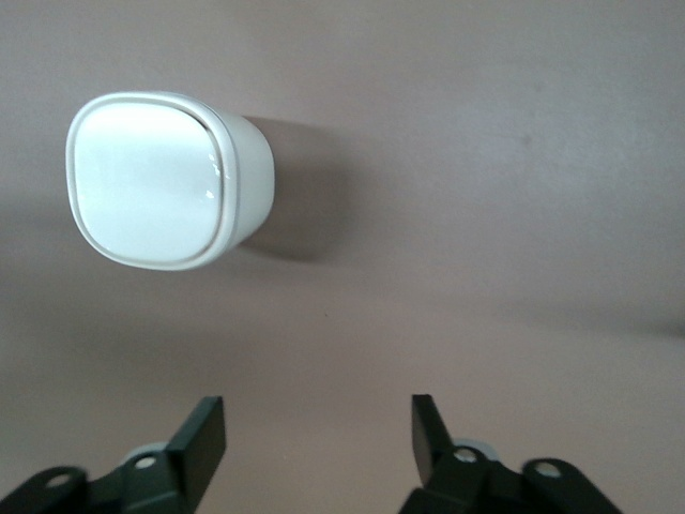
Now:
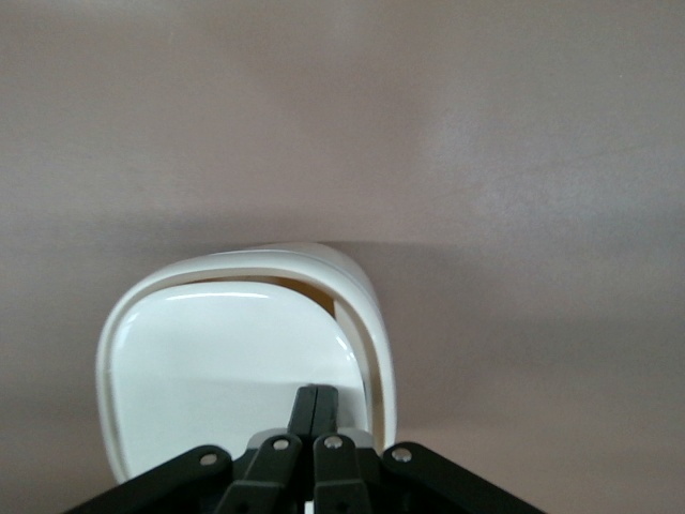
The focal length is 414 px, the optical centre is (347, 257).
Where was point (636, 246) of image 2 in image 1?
[468, 140]
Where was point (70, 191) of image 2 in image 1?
[62, 56]
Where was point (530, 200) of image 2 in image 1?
[394, 96]
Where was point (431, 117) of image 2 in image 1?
[327, 23]
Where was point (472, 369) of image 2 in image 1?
[342, 221]
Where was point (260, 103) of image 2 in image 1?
[203, 0]
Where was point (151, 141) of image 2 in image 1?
[122, 23]
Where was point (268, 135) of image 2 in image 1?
[207, 26]
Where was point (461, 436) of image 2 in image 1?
[331, 269]
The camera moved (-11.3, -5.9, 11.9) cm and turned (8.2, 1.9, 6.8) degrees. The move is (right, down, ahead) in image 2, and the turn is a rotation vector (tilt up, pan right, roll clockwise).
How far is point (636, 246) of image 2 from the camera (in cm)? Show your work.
Same point in image 1: (468, 140)
Lens distortion: small
With the camera's turn undone = (468, 140) rotated by (-8.2, -1.9, -6.8) degrees = (439, 190)
Disparity in x = 439 - 636 = -197 px
Pixels from centre = 439 - 347 = 92 px
Depth = (focal length * move right - pixels from centre * move ahead) / disparity = (414 * (-11.3) - 92 * 11.9) / (-197) = (-4678.2 - 1094.8) / (-197) = -5773 / (-197) = 29.3 cm
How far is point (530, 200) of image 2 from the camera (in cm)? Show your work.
Same point in image 1: (394, 96)
Lens distortion: small
With the camera's turn undone = (394, 96) rotated by (-8.2, -1.9, -6.8) degrees = (363, 158)
Disparity in x = 363 - 530 = -167 px
Pixels from centre = 363 - 347 = 16 px
Depth = (focal length * move right - pixels from centre * move ahead) / disparity = (414 * (-11.3) - 16 * 11.9) / (-167) = (-4678.2 - 190.4) / (-167) = -4868.6 / (-167) = 29.2 cm
